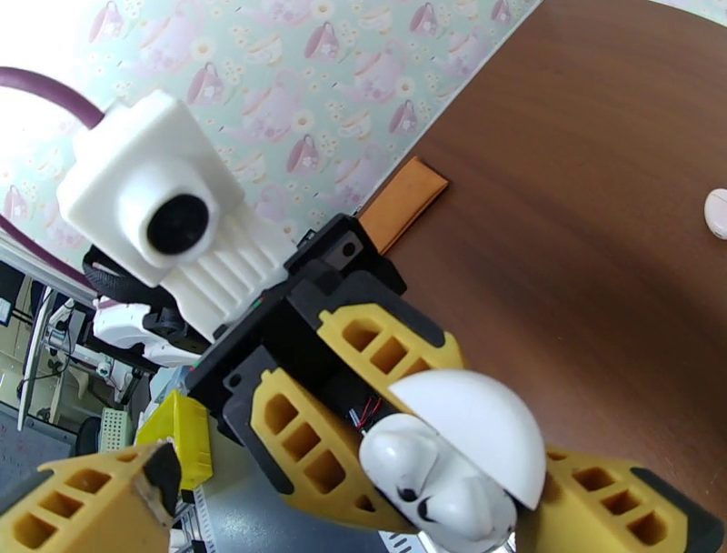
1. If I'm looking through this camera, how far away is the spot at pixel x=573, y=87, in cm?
That's 39.0 centimeters.
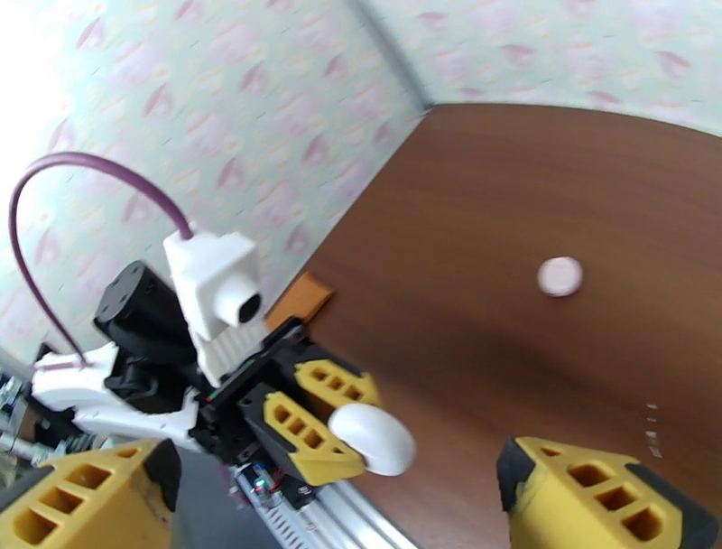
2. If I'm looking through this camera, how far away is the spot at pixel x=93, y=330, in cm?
That's 58.2 centimeters.
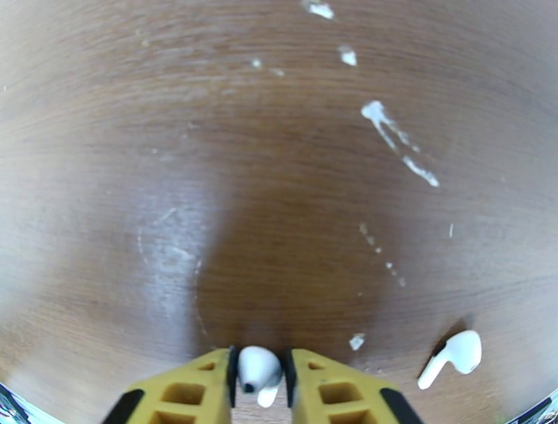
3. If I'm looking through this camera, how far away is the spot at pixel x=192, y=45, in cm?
That's 6.1 centimeters.
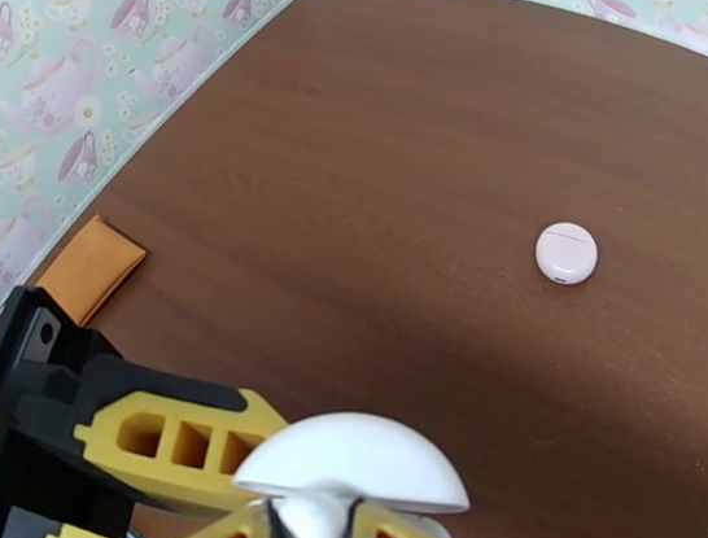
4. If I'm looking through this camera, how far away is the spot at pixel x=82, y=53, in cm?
That's 53.2 centimeters.
